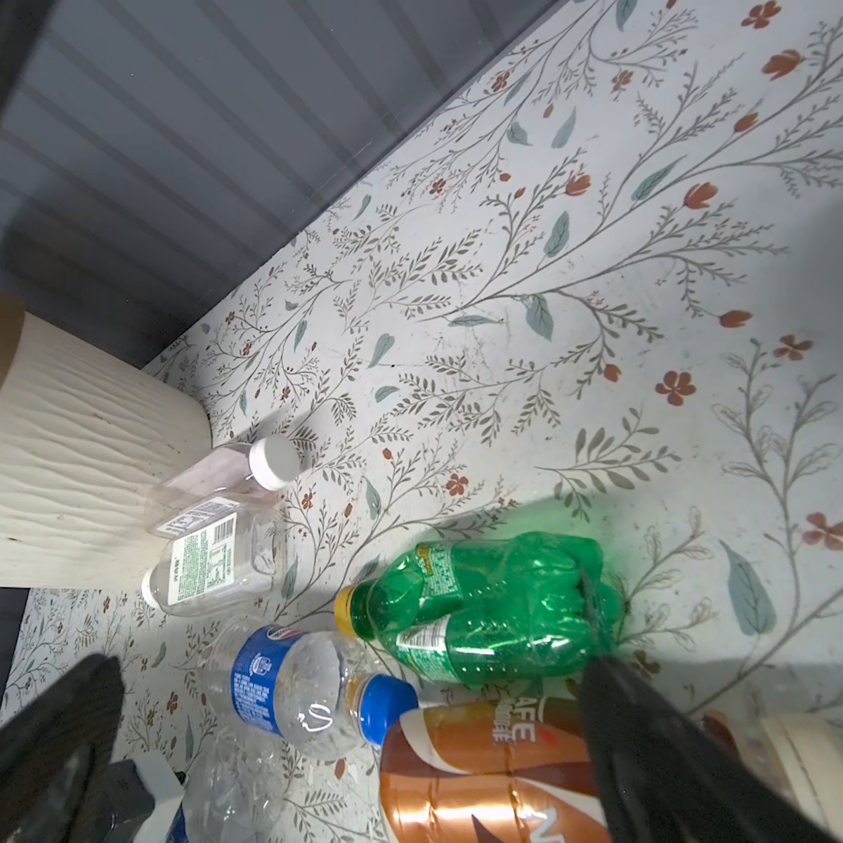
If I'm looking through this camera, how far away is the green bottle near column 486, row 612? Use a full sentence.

From the viewpoint of this photo, the green bottle near column 486, row 612 is 21.8cm away.

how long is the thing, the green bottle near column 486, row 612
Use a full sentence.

Physically, the green bottle near column 486, row 612 is about 15.7cm in length.

